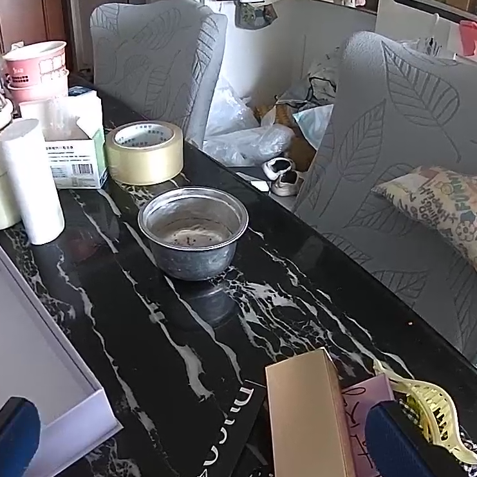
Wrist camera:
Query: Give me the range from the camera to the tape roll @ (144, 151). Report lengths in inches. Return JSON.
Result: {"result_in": 18.1}
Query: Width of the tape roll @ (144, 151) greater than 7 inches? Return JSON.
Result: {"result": false}
